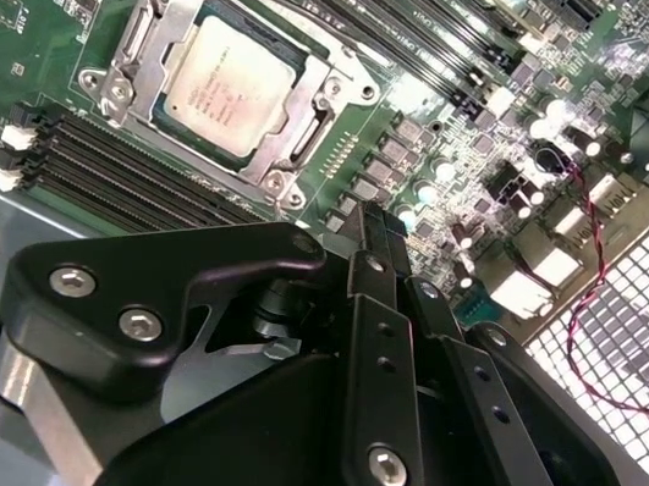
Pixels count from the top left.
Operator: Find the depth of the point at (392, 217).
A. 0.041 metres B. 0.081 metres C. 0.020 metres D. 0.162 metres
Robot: D. 0.162 metres
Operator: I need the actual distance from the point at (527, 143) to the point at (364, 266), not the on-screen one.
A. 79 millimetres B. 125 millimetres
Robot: B. 125 millimetres
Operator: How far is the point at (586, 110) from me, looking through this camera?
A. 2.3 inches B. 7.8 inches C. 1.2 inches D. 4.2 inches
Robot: B. 7.8 inches
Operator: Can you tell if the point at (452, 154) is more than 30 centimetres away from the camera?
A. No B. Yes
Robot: A. No
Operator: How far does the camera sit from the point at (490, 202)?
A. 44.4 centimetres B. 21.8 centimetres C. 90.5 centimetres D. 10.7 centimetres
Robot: B. 21.8 centimetres
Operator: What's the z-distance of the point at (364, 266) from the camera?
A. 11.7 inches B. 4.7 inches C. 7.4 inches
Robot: B. 4.7 inches
